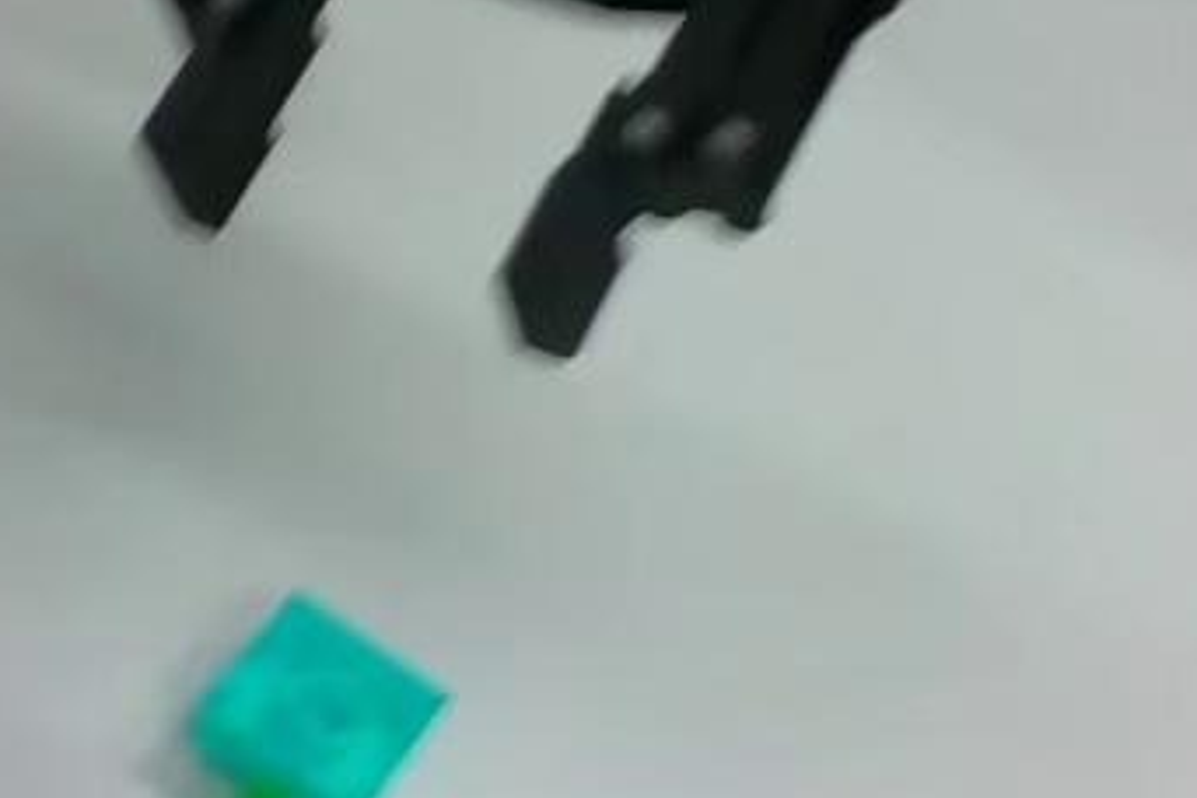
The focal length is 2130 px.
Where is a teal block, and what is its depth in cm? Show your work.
Pixel: (313, 715)
Endpoints: (236, 662), (389, 773)
Size in the image = √((389 - 236)² + (773 - 662)²) = 189 px
Real size ≈ 3.0 cm
Depth = focal length · real size / size in the image = 2130 · 3.0 / 189 = 33.8 cm
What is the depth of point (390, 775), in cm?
33.4
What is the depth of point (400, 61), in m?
0.49
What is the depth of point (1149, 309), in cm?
52.3
